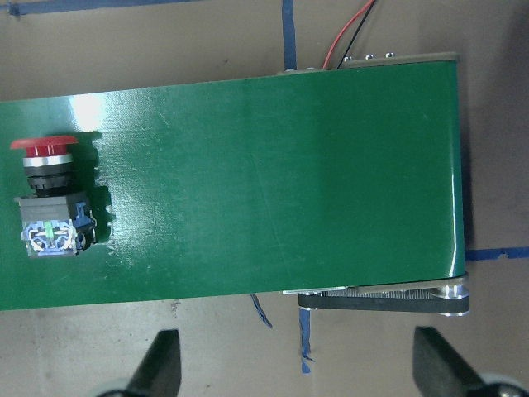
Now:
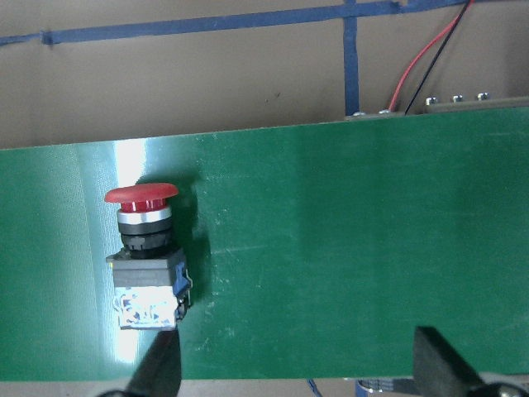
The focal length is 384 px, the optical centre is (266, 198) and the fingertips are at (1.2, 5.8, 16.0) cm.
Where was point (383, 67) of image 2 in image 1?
[316, 36]
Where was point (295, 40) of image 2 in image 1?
[240, 13]
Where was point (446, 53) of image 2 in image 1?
[369, 23]
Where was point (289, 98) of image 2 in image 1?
[236, 64]
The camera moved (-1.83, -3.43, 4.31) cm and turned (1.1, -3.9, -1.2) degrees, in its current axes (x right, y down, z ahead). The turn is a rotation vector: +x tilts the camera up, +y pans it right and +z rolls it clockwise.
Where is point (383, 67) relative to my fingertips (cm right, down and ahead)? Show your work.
In image 1: (316, 36)
Lens distortion: small
Without the rotation = (316, 36) rotated by (-1.1, 3.9, 1.2) degrees = (346, 44)
Parallax in x = 346 - 383 = -37 px
Pixels from centre = 346 - 266 = 80 px
Depth = (focal length · move right - pixels from centre · move ahead) / parallax = (384 · (-1.83) - 80 · 4.31) / (-37) = (-702.72 - 344.8) / (-37) = -1047.52 / (-37) = 28.3 cm
Right of the camera = (x - centre x) · depth / focal length = (383 - 266) · 28.3 / 384 = 8.6 cm
Down from the camera = (y - centre y) · depth / focal length = (67 - 198) · 28.3 / 384 = -9.7 cm
Offset = (right, down, depth) - fingertips = (8.6, -9.7, 28.3) - (1.2, 5.8, 16.0) = (7.4, -15.5, 12.3) cm
Between the fingers? no
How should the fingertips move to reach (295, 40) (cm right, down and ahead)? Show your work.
In image 1: (240, 13)
Lens distortion: small
Without the rotation = (240, 13) rotated by (-1.1, 3.9, 1.2) degrees = (270, 22)
Parallax in x = 270 - 295 = -25 px
Pixels from centre = 270 - 266 = 4 px
Depth = (focal length · move right - pixels from centre · move ahead) / parallax = (384 · (-1.83) - 4 · 4.31) / (-25) = (-702.72 - 17.24) / (-25) = -719.96 / (-25) = 28.8 cm
Right of the camera = (x - centre x) · depth / focal length = (295 - 266) · 28.8 / 384 = 2.2 cm
Down from the camera = (y - centre y) · depth / focal length = (40 - 198) · 28.8 / 384 = -11.9 cm
Offset = (right, down, depth) - fingertips = (2.2, -11.9, 28.8) - (1.2, 5.8, 16.0) = (1.0, -17.7, 12.8) cm
Between the fingers? no
